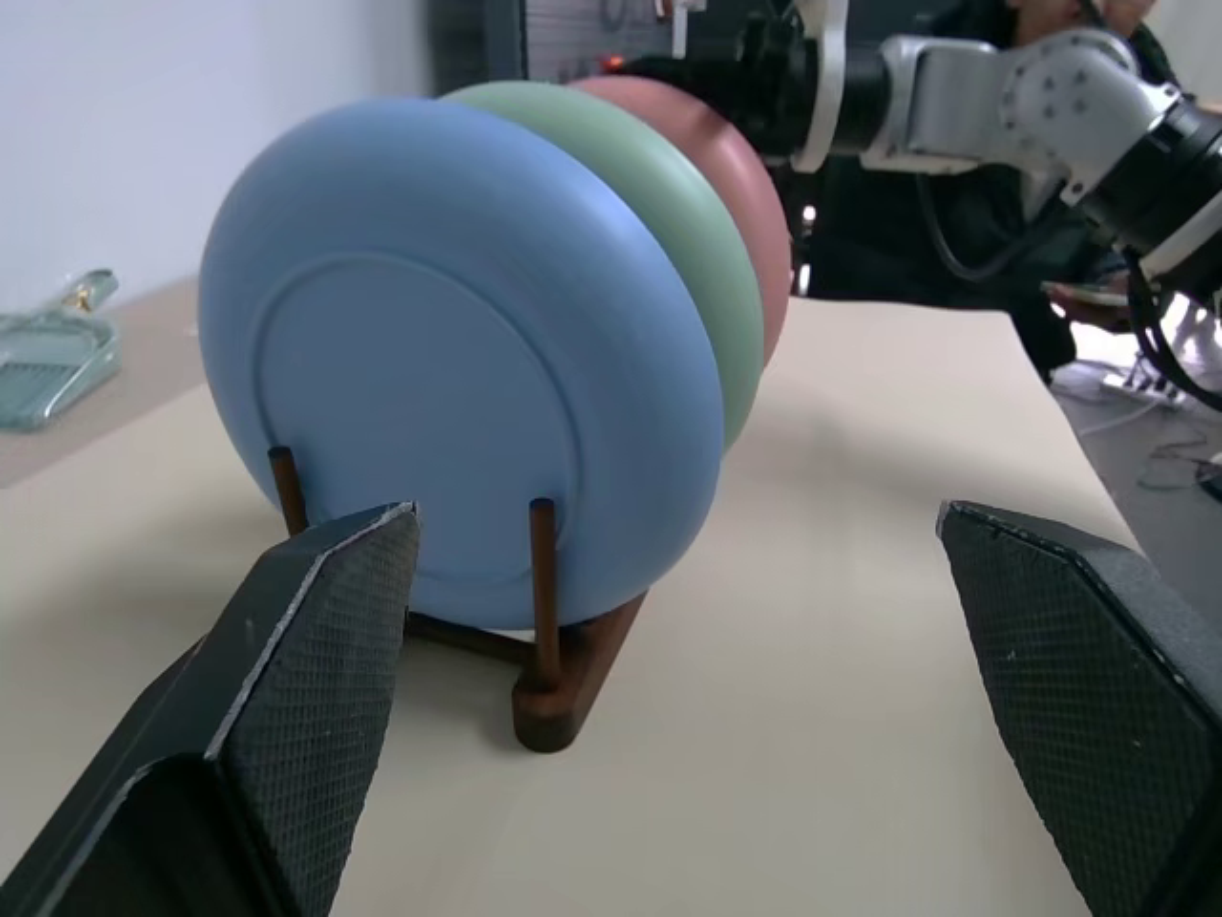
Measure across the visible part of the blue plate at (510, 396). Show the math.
Physical span ≈ 16.5 cm
Opposite edges: (236, 187), (693, 535)
Span in pixels = √((693 − 236)² + (535 − 187)²) = 574 px
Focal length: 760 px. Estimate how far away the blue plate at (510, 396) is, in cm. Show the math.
Depth = focal length × physical span / span in pixels = 760 × 16.5 / 574 = 21.8 cm
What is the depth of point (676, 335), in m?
0.200
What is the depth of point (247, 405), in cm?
24.0
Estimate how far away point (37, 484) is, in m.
0.403
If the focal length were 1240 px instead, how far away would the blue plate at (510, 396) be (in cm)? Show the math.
Depth = focal length × physical span / span in pixels = 1240 × 16.5 / 574 = 35.6 cm
